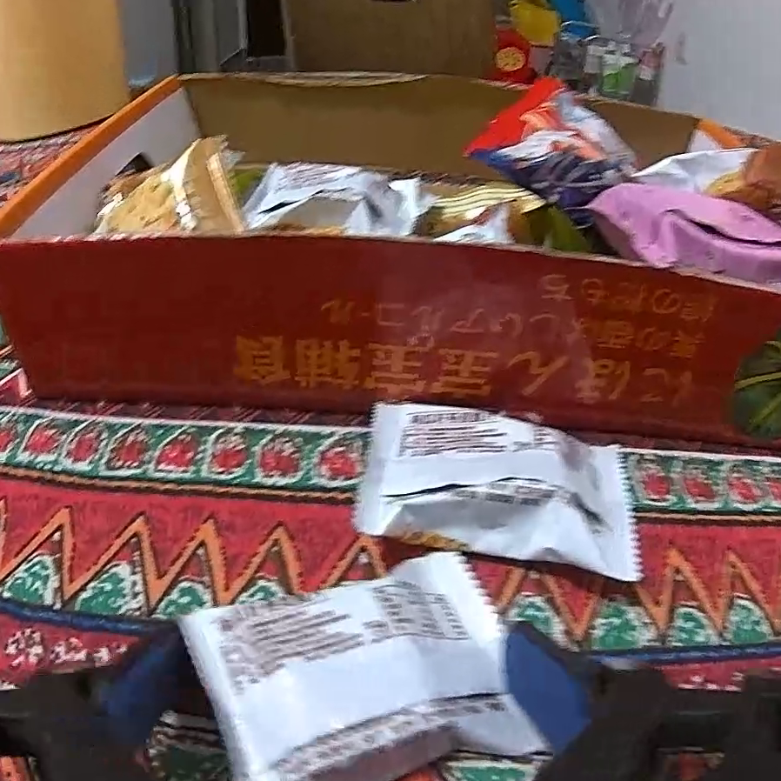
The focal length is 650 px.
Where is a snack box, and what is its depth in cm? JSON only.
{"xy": [297, 321], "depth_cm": 19.4}
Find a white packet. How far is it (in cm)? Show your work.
Location: (462, 478)
Edges: (368, 462), (631, 509)
Apparent size = √((631 - 368)² + (509 - 462)²) = 267 px
Physical size ≈ 8.0 cm
Distance from the camera = focal length × physical size / apparent size = 650 × 8.0 / 267 = 19.5 cm
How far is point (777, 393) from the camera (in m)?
0.194
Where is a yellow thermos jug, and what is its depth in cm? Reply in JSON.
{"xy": [51, 50], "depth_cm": 43.3}
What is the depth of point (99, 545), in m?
0.185
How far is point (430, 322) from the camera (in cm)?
19.0
